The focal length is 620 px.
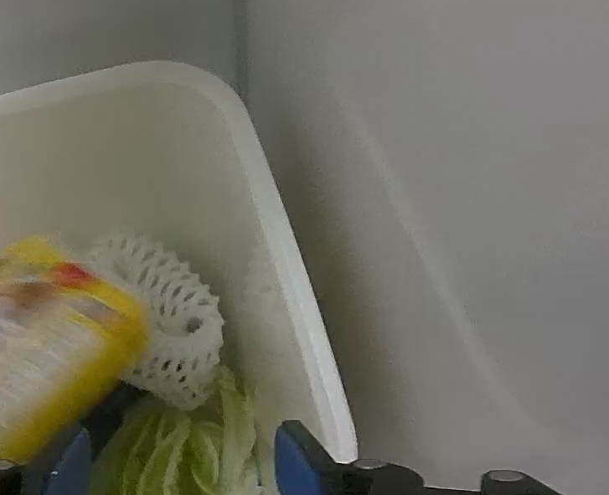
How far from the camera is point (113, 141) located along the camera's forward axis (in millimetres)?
274

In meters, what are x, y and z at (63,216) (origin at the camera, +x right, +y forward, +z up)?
(-0.118, 0.293, 0.016)

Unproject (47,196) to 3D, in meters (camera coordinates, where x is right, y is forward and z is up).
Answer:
(-0.123, 0.282, 0.026)

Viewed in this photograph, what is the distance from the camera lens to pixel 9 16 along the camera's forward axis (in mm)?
232

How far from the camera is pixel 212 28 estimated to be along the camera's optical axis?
28.7cm

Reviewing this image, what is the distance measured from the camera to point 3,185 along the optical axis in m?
0.269

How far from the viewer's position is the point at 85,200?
29.2 cm

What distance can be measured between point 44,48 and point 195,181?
0.096 m

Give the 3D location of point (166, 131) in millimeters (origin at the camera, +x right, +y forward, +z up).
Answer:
(-62, 278, 53)

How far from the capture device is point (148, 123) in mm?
272

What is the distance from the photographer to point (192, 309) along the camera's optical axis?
28.0 cm

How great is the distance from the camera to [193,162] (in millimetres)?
289

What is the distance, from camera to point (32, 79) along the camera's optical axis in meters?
0.271
